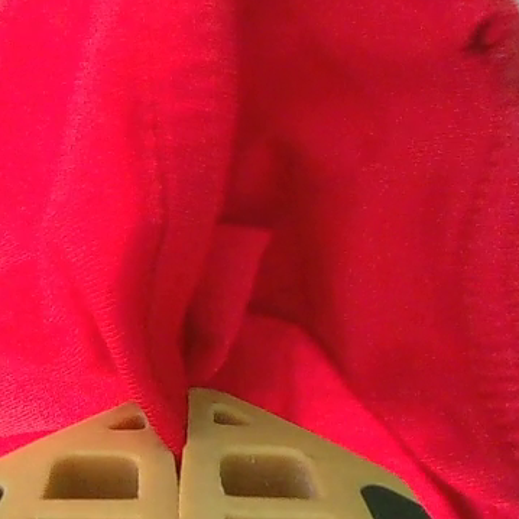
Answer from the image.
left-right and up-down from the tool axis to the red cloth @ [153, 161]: Left: 5 millimetres, then up: 40 millimetres.
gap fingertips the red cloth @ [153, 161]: 43 millimetres.
